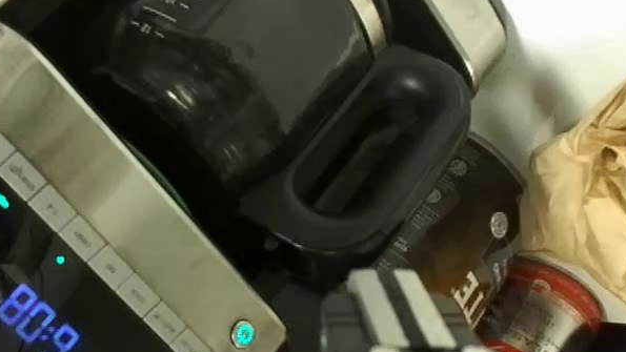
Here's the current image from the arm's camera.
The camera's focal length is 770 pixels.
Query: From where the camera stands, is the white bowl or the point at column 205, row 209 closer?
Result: I can't find the white bowl in this picture.
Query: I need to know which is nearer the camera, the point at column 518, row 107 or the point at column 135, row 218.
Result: The point at column 135, row 218
